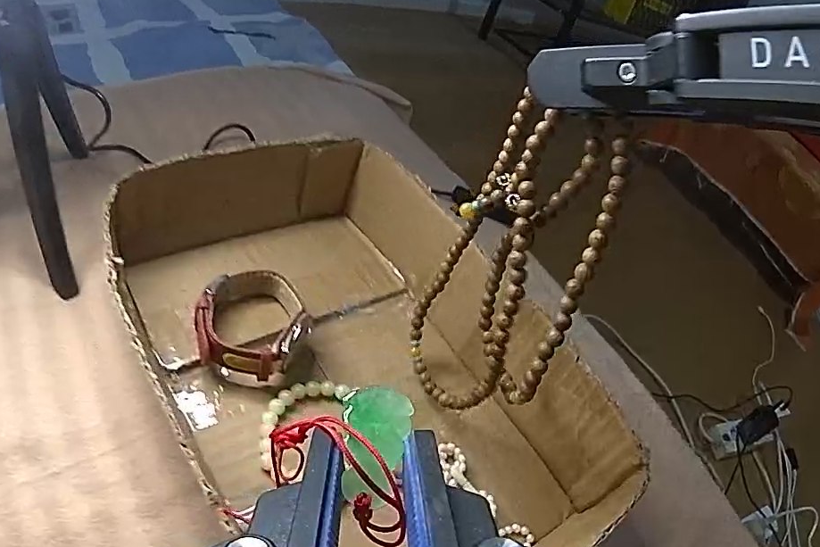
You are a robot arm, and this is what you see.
1. Is the black tripod or the cardboard box the nearer one?
[A] the black tripod
[B] the cardboard box
A
2. In three-dimensional space, how far apart are the black tripod at pixel (x=7, y=19) and the cardboard box at pixel (x=334, y=216)?
[A] 17.1 centimeters
[B] 24.2 centimeters
B
3. Wider than 8 centimeters? I mean the red-strapped watch.
[A] No
[B] Yes
A
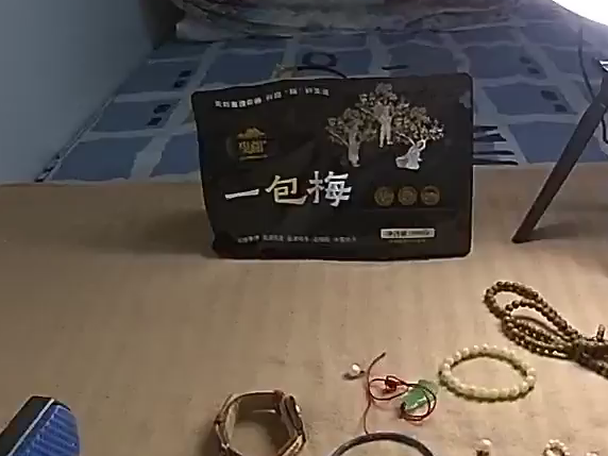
4. Is the wristwatch or the black bag the nearer one?
[A] the wristwatch
[B] the black bag
A
5. In three-dimensional space, how far apart are the black bag at pixel (x=307, y=167) and the wristwatch at pixel (x=260, y=402)?
[A] 40.9 centimeters
[B] 22.2 centimeters
B
6. Wider than 34 centimeters? I mean the black bag.
[A] No
[B] Yes
A
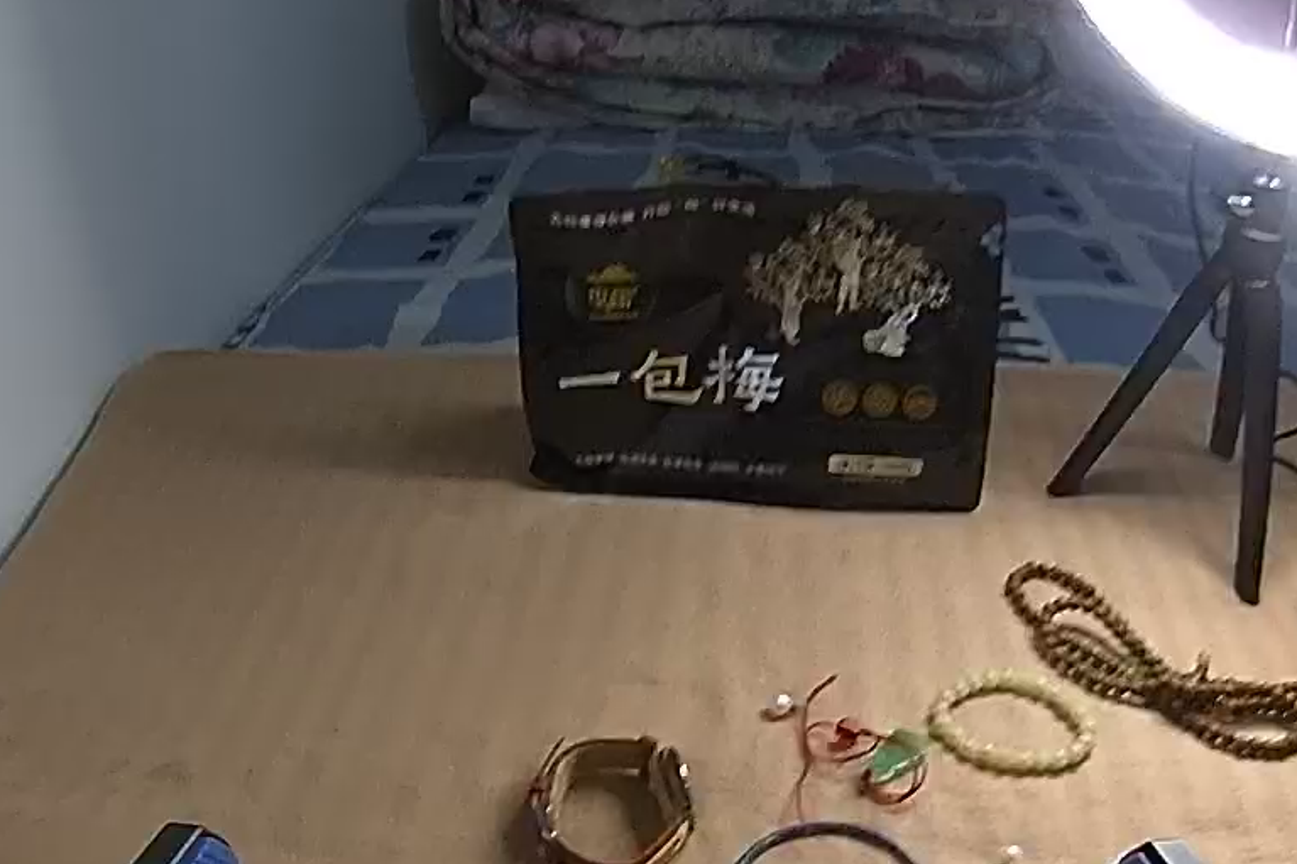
7. Is the black bag or the wristwatch the nearer one?
[A] the wristwatch
[B] the black bag
A
8. In three-dimensional space, how far apart are the wristwatch at pixel (x=643, y=763) and the black bag at pixel (x=709, y=335)?
[A] 48.3 centimeters
[B] 22.4 centimeters
[C] 104.3 centimeters
B
